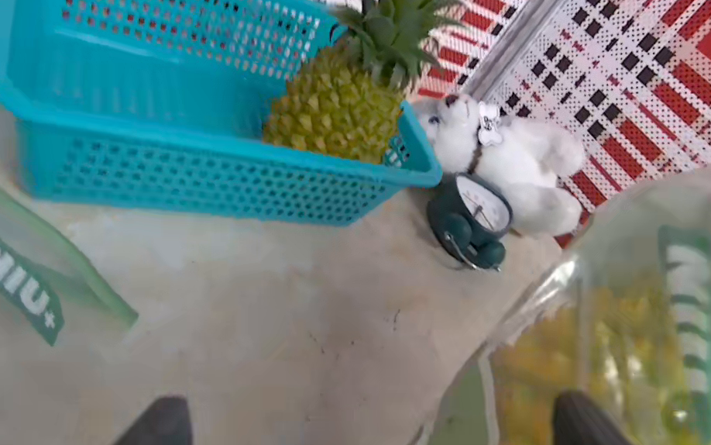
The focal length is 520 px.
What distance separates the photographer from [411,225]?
59.7 cm

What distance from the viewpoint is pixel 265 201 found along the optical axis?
44.5 cm

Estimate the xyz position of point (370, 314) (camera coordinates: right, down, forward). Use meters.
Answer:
(0.014, 0.071, 0.480)

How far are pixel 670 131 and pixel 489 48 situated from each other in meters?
0.312

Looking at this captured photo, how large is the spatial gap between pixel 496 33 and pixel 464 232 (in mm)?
450

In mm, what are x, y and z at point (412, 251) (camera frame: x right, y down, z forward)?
(62, 25, 568)

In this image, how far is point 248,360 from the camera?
38.9 centimetres

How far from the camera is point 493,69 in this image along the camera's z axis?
0.895 metres

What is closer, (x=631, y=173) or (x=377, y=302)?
(x=377, y=302)

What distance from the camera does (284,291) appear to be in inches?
17.47

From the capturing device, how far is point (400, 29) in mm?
392

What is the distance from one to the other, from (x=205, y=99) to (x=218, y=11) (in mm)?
90

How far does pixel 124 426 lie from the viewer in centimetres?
32.2

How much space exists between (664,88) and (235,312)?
65.6 cm

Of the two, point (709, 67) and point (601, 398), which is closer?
point (601, 398)

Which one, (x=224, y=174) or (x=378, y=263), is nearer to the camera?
(x=224, y=174)

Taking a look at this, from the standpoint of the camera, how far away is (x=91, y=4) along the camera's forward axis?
0.476 metres

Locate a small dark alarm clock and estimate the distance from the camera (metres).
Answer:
[473,221], 0.567 metres
